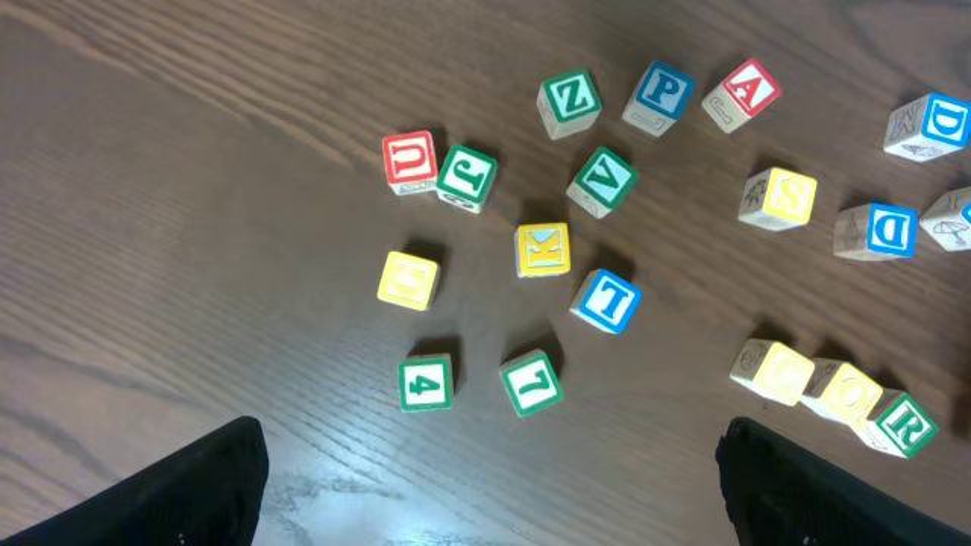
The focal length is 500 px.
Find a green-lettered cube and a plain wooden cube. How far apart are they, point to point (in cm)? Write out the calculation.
Green-lettered cube: at (422, 372), depth ≈ 29.2 cm
Plain wooden cube: at (774, 370), depth ≈ 29.6 cm
Offset across the image ≈ 21.2 cm
Depth offset = 29.6 - 29.2 = 0.4 cm
Straight-line distance = √(offset across the image² + depth offset²) = √(21.2² + 0.4²) = 21.2 cm
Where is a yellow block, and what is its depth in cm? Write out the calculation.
Pixel: (410, 275)
Opposite edges: (383, 274), (433, 287)
Span in pixels = √((433 - 383)² + (287 - 274)²) = 52 px
Actual span ≈ 3.1 cm
Depth = focal length · actual span / span in pixels = 500 · 3.1 / 52 = 29.8 cm
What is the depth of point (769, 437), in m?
0.083
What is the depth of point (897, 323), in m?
0.330
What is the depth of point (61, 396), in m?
0.315
